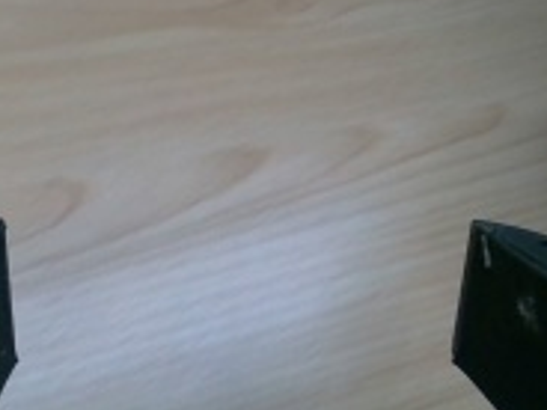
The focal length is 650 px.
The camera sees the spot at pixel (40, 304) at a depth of 13.3 cm.
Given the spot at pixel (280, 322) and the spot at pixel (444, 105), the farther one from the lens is the spot at pixel (444, 105).
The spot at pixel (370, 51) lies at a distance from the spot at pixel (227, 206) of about 8.1 cm.
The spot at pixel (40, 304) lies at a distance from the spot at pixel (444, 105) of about 13.7 cm.
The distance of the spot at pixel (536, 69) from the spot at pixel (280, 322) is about 13.9 cm.
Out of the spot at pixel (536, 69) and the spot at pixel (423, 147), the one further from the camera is the spot at pixel (536, 69).
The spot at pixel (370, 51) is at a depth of 21.3 cm.
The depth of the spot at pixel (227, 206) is 16.3 cm.
